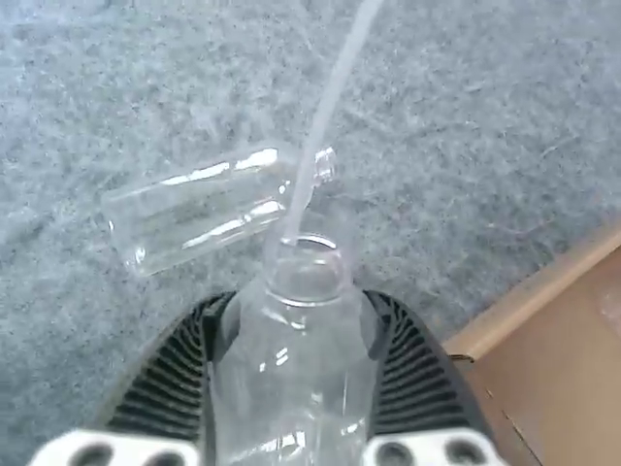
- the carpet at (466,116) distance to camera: 27.2 centimeters
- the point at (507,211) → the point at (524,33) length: 13.6 centimeters
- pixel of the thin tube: (325,116)
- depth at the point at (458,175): 25.8 centimeters
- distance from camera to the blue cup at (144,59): no blue cup visible
